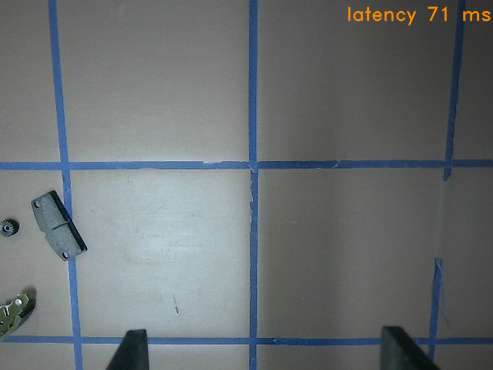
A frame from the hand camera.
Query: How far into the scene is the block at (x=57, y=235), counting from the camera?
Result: 49.1 centimeters
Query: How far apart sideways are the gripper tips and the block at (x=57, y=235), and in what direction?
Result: left by 24.0 centimeters
